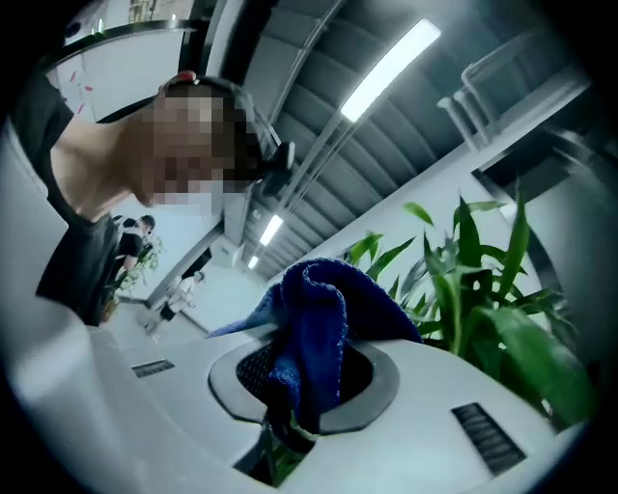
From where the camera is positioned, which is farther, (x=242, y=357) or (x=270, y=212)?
(x=270, y=212)

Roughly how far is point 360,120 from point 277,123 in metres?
1.170

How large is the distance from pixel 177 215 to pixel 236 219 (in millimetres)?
1430

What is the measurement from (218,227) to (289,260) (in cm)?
261.2

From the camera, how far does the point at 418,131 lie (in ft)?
3.732

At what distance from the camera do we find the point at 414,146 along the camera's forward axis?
50.09 inches

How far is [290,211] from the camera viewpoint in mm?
2966

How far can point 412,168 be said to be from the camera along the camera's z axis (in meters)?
1.463

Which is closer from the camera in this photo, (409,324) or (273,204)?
(409,324)

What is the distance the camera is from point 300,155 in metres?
2.016

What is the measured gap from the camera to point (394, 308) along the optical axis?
84 mm

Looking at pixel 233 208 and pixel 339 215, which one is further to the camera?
pixel 233 208

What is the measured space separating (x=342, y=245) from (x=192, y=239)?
391.7 centimetres

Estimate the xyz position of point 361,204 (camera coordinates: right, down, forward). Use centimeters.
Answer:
(83.3, -64.9, 216.7)

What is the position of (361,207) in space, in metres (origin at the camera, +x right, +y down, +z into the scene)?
(0.849, -0.599, 2.214)

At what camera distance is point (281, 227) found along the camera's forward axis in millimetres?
3505

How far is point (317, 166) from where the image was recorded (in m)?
2.010

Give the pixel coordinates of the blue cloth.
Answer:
[315, 317]
